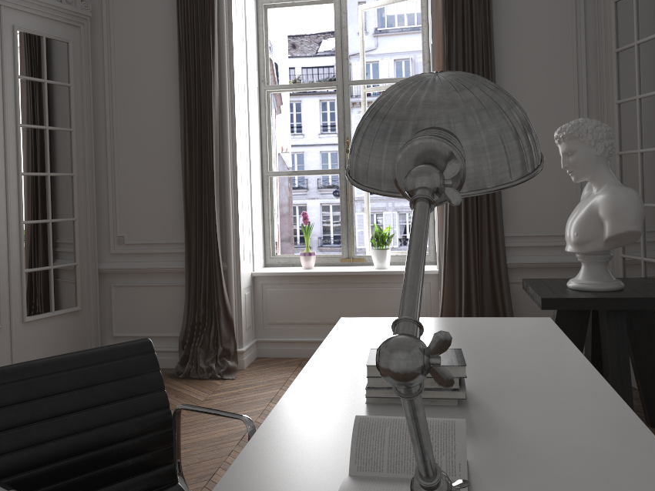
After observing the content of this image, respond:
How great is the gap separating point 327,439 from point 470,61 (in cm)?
367

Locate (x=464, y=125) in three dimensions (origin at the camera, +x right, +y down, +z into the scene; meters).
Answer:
(0.14, -0.12, 0.68)

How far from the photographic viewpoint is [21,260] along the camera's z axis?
4.62m

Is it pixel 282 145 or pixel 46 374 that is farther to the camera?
pixel 282 145

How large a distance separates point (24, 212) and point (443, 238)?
2.90m

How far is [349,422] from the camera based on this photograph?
1.69 meters

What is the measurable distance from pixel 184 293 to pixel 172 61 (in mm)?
1784

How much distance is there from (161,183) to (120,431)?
366cm

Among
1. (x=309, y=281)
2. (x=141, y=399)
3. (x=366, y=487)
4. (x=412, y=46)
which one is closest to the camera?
(x=366, y=487)

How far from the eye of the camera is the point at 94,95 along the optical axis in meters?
5.25

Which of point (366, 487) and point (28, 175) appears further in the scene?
point (28, 175)

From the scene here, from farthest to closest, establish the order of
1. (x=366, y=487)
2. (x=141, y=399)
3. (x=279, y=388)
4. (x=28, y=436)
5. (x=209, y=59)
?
(x=209, y=59) > (x=279, y=388) > (x=141, y=399) > (x=28, y=436) > (x=366, y=487)

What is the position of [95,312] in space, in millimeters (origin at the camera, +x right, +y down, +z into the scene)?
(-1779, 515, 5266)

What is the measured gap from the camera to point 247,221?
5.38 meters

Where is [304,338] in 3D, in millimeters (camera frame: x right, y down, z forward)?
(-182, 736, 5503)

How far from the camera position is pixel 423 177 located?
0.58 meters

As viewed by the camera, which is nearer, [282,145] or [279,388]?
[279,388]

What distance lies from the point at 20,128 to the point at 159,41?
124 centimetres

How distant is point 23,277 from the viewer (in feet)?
15.2

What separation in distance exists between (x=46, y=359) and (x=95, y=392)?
148 millimetres

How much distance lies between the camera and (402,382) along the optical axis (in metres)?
0.43

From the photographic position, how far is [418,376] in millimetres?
434

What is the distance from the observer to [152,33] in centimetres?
514
